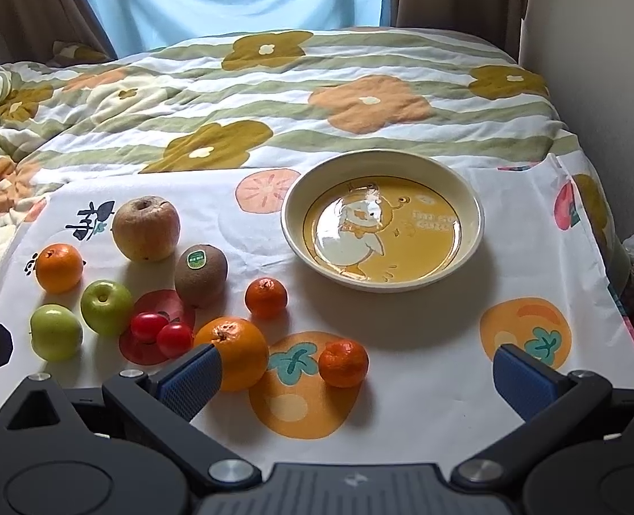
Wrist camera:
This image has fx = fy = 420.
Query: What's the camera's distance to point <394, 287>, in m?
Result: 0.345 m
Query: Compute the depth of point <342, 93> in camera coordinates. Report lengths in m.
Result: 0.998 m
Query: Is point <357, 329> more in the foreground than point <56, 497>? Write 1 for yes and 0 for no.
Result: 0
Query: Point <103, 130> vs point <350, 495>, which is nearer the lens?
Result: point <350, 495>
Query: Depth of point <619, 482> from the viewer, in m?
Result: 0.044 m
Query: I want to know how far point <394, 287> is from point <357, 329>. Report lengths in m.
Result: 0.051 m
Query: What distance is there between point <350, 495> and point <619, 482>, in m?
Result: 0.040 m
